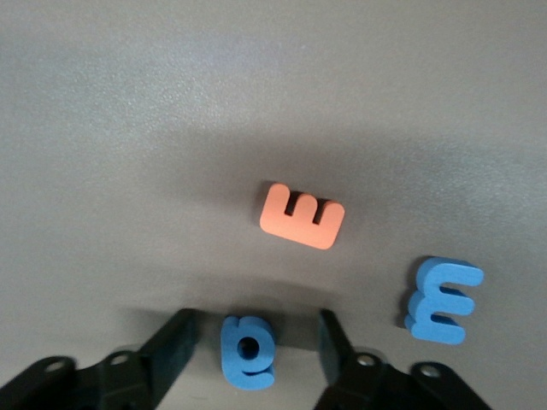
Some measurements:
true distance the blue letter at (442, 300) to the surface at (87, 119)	17cm.
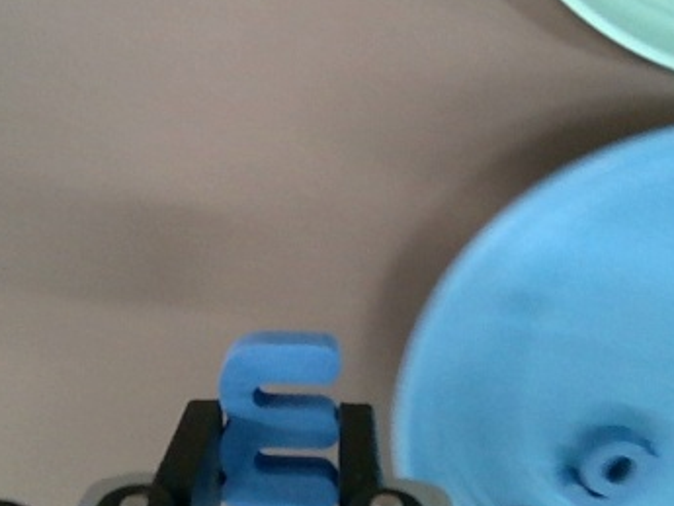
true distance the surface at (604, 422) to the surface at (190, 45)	19cm.
